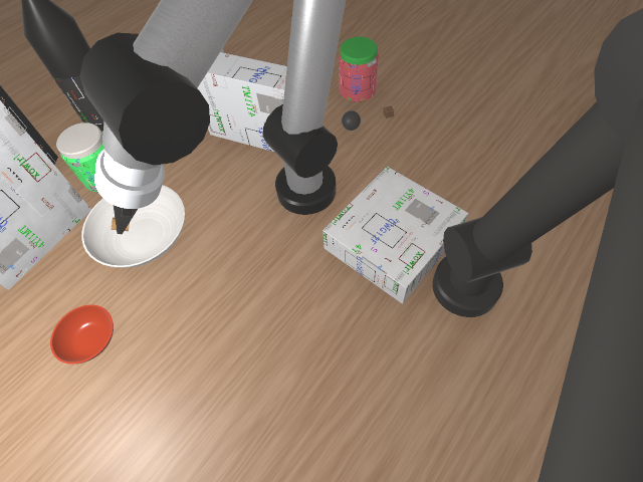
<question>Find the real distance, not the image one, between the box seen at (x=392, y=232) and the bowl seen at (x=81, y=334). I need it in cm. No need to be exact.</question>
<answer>Approximately 53 cm</answer>
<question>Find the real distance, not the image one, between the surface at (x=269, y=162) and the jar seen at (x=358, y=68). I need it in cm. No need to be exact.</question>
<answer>Approximately 26 cm</answer>
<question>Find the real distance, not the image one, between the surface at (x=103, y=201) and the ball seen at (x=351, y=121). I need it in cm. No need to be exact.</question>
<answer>Approximately 50 cm</answer>
